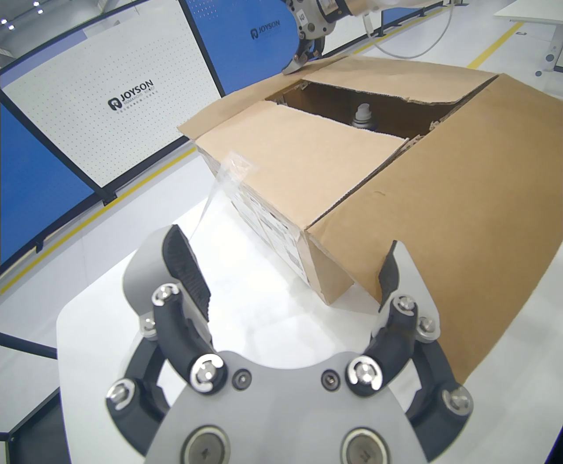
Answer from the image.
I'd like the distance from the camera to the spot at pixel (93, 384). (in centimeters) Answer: 27.6 cm
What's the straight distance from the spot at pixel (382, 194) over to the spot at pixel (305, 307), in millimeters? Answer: 185 mm
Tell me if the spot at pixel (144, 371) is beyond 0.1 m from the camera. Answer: no
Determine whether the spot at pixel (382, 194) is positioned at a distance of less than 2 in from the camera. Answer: no
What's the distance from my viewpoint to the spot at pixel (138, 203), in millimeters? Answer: 1762 mm
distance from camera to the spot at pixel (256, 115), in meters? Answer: 0.263 m
